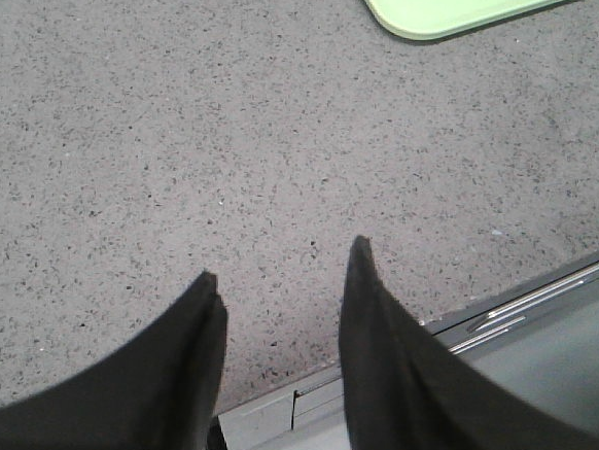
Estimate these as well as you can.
**Which is nearer to the camera, would you say: the surface at (408, 175) or the green tray at (446, 2)? Tell me briefly.**
Going with the surface at (408, 175).

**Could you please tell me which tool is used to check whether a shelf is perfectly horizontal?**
A spirit level

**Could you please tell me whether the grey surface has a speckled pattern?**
Yes, the grey surface is covered in dark speckles.

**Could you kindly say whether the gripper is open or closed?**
It is open.

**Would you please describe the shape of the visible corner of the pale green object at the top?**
The visible corner is rounded.

**Distance from the green tray at (446, 2) to the surface at (132, 173) in centimeters? Tell me briefly.**
roughly 25.1cm

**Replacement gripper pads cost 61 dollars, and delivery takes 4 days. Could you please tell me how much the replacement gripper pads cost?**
61 dollars

